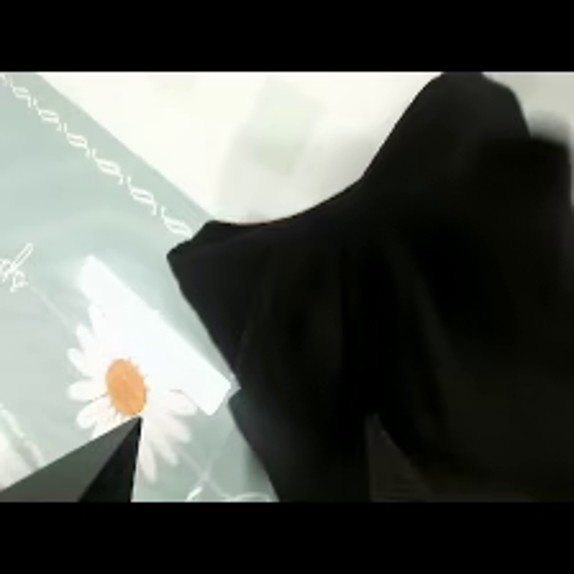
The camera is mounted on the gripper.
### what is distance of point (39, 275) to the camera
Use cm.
The range from the camera to point (39, 275) is 45.8 cm.

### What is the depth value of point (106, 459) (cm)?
Relative to the camera, point (106, 459) sits at a depth of 15.7 cm.

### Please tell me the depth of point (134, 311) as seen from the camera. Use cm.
The camera is separated from point (134, 311) by 40.7 cm.

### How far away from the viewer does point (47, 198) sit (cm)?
The scene depth at point (47, 198) is 44.2 cm.

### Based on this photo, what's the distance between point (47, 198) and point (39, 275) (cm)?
distance from point (47, 198) to point (39, 275) is roughly 6.0 cm

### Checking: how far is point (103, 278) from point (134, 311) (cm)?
Measured point to point, point (103, 278) and point (134, 311) are 3.7 cm apart.

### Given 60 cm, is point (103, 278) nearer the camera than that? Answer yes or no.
Yes.

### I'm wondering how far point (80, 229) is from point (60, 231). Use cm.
The straight-line distance between point (60, 231) and point (80, 229) is 2.3 cm.

